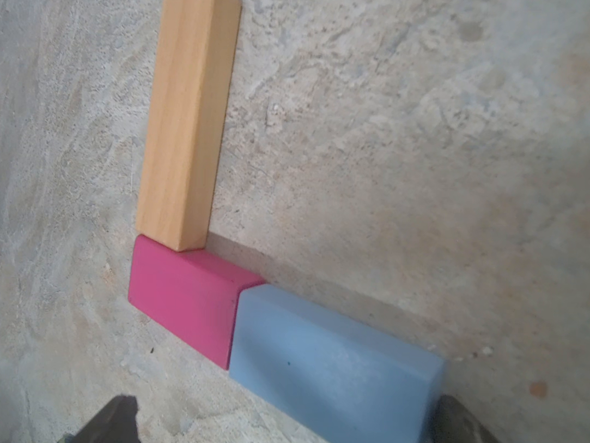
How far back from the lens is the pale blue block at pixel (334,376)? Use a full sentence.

Seen from the camera, the pale blue block at pixel (334,376) lies at a depth of 10.1 cm.

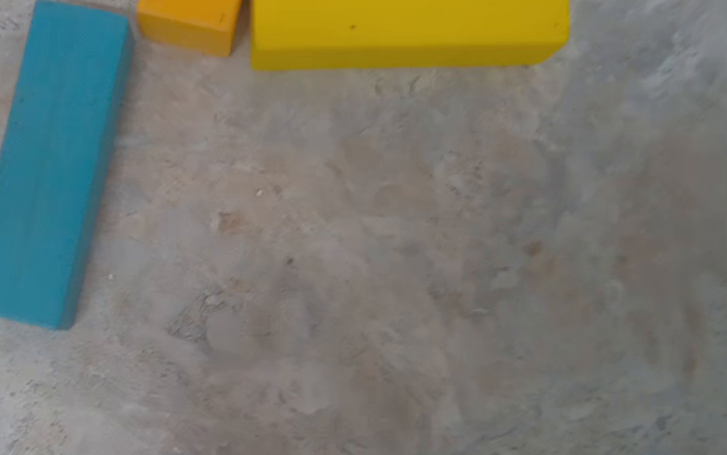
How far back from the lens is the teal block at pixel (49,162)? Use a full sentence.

Seen from the camera, the teal block at pixel (49,162) lies at a depth of 14.0 cm.

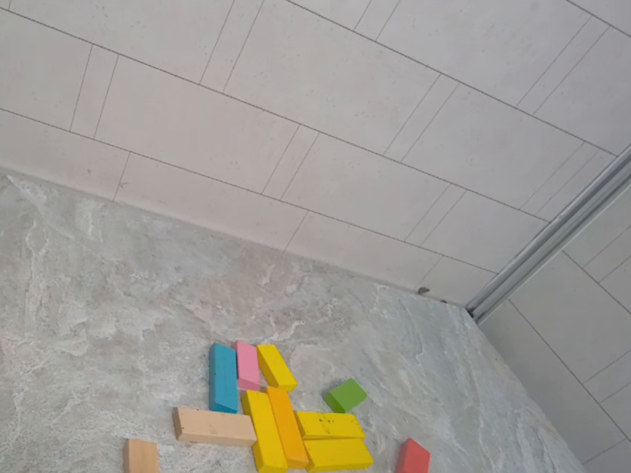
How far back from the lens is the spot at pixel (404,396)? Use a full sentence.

Seen from the camera, the spot at pixel (404,396) lies at a depth of 72.4 cm.

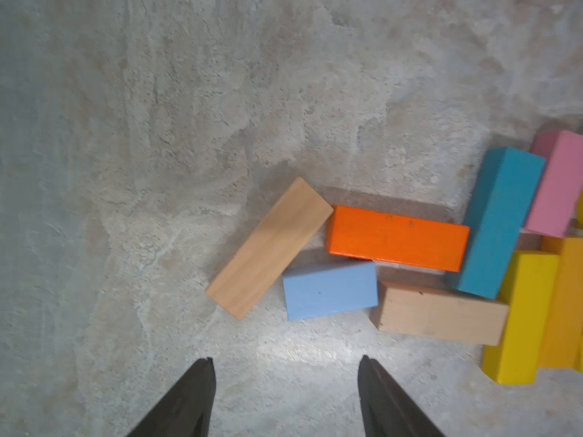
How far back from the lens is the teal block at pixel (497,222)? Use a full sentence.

Seen from the camera, the teal block at pixel (497,222) lies at a depth of 15.8 cm.

